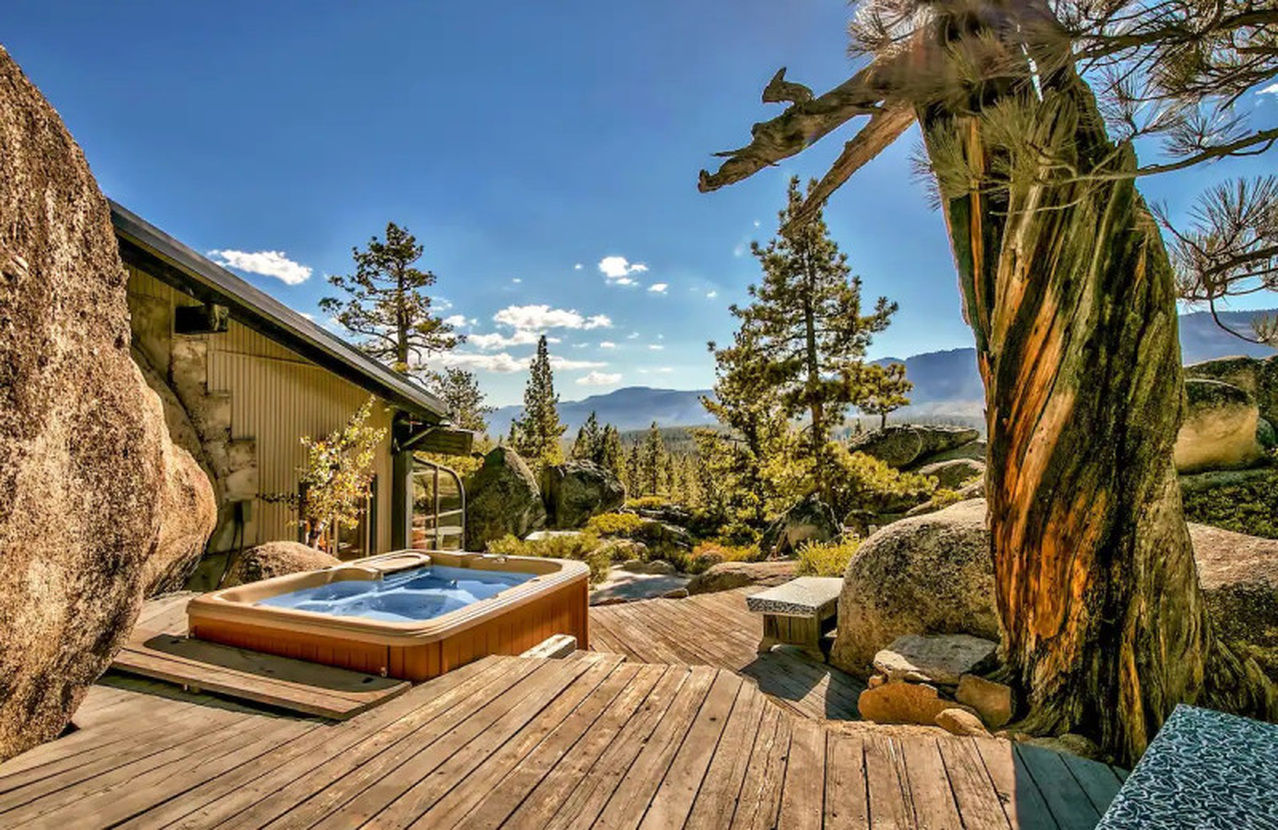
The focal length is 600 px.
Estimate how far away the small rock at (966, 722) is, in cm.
308.0
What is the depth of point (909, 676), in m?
3.71
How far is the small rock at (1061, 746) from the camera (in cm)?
279.6
